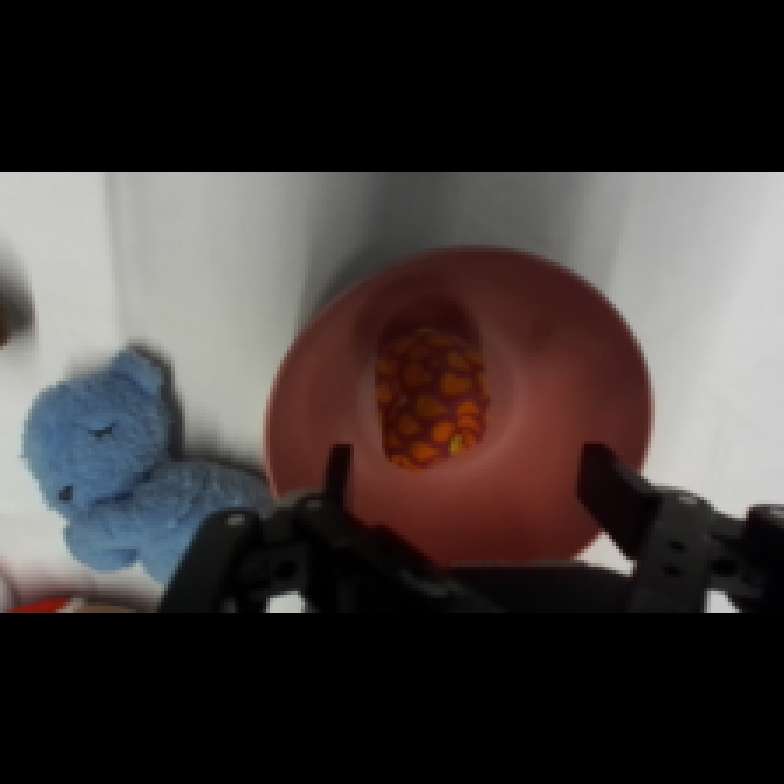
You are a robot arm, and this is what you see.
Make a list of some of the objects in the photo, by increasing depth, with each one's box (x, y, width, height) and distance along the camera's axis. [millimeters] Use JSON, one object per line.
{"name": "blue teddy bear", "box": [24, 350, 249, 234], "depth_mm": 197}
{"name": "red object", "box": [266, 248, 385, 319], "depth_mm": 220}

